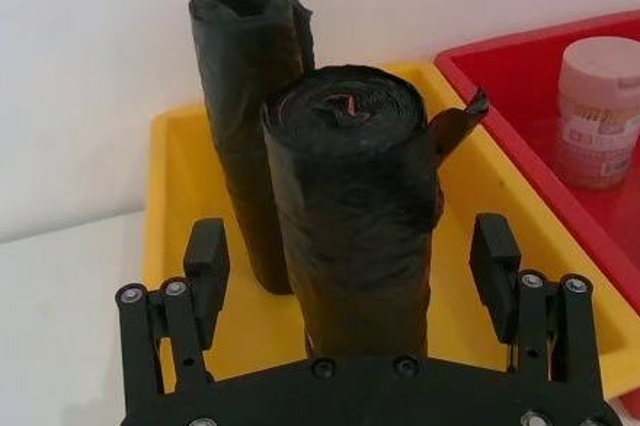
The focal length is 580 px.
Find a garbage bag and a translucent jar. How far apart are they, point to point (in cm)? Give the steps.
Garbage bag: pixel (252, 32), depth: about 21.7 cm
Translucent jar: pixel (607, 71), depth: about 31.4 cm
Difference across the image: about 18.2 cm
Depth difference = 31.4 - 21.7 = 9.7 cm
Total distance = sqrt(difference across the image^2 + depth difference^2) = sqrt(18.2^2 + 9.7^2) = 20.6 cm
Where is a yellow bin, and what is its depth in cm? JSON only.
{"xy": [258, 336], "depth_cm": 29.9}
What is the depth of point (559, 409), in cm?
10.5
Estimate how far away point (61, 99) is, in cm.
33.1
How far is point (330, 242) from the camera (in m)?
0.15
